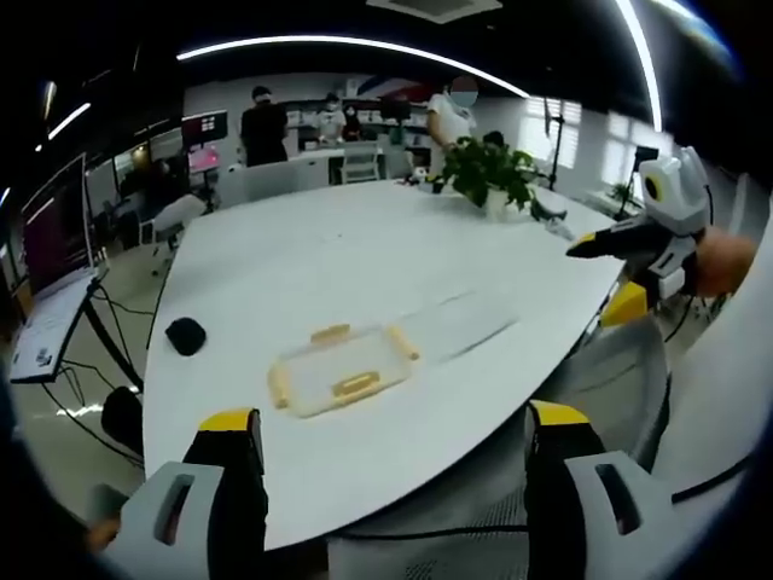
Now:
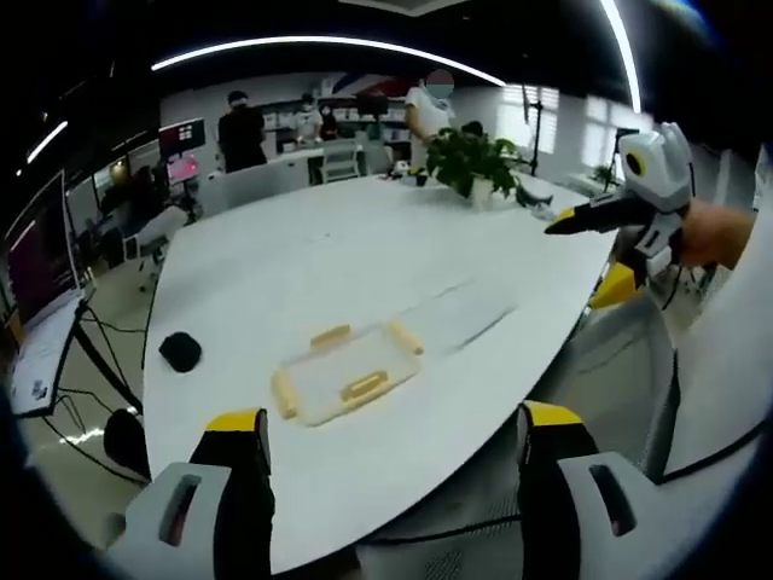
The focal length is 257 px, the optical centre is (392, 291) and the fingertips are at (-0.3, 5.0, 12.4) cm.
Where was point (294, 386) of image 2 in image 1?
[290, 380]
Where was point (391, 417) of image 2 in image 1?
[380, 417]
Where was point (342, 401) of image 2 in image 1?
[333, 396]
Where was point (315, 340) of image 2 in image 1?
[315, 336]
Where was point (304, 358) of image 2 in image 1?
[304, 352]
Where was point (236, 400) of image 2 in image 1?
[233, 389]
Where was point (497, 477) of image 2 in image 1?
[483, 485]
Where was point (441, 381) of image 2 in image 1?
[433, 387]
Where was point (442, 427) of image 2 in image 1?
[430, 431]
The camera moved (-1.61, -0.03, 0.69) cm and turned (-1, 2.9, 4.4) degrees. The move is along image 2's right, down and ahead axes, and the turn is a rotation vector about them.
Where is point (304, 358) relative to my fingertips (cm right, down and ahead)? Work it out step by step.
In image 1: (304, 352)
Lens distortion: small
With the camera's turn undone = (304, 352) rotated by (1, -2.9, -4.4) degrees = (295, 356)
Disparity in x = 295 - 304 = -9 px, too small to triangulate
Estimated depth ≈ 33.6 cm
Right of the camera ≈ -12.3 cm
Down from the camera ≈ 9.4 cm
From the fingertips = (right, down, depth) - fingertips = (-12.3, 9.4, 33.6) - (-0.3, 5.0, 12.4) = (-12.0, 4.4, 21.2) cm
Would the fingertips close on that exact spot? no
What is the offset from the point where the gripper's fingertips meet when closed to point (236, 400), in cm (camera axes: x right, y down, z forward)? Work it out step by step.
In image 1: (233, 389)
Lens distortion: too large to triangulate
Estimated depth ≈ 27.0 cm
Right of the camera ≈ -20.7 cm
Down from the camera ≈ 14.5 cm
From the fingertips = (right, down, depth) - fingertips = (-20.7, 14.5, 27.0) - (-0.3, 5.0, 12.4) = (-20.4, 9.5, 14.6) cm
Would the fingertips close on that exact spot? no
